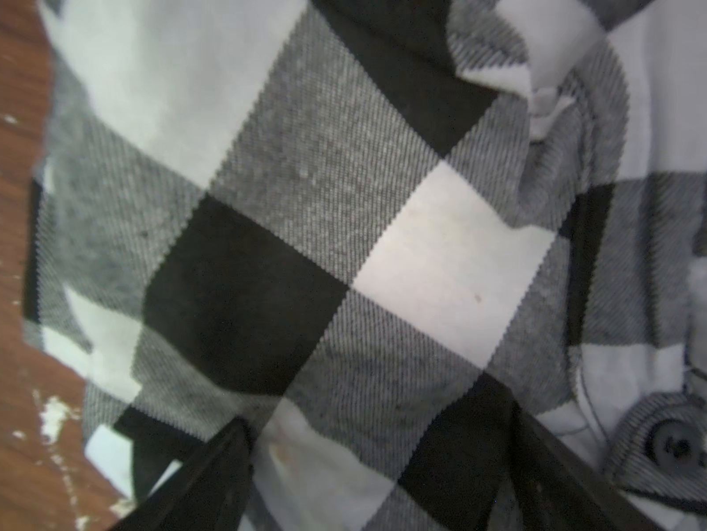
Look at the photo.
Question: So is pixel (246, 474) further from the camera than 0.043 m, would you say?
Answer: Yes.

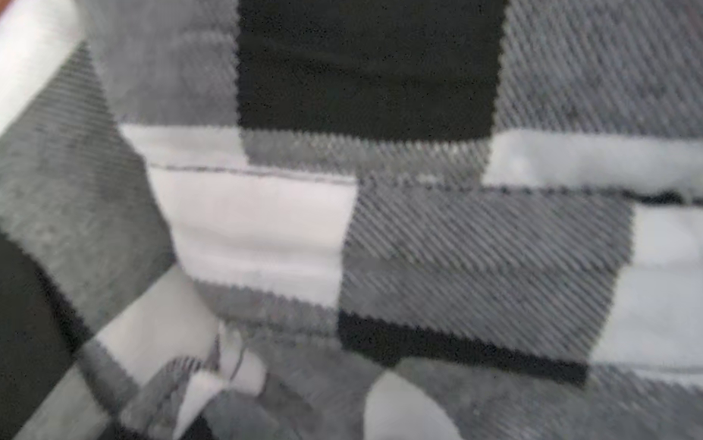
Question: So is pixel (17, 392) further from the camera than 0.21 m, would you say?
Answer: No.

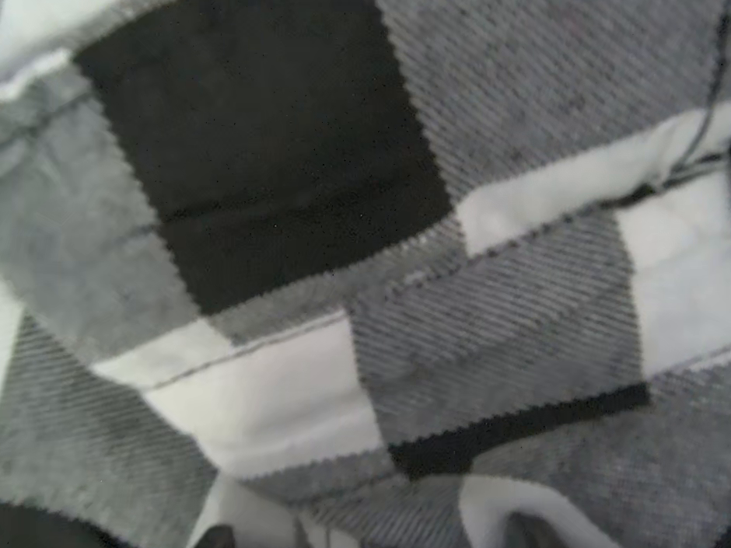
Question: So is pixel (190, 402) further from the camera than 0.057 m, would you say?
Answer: Yes.

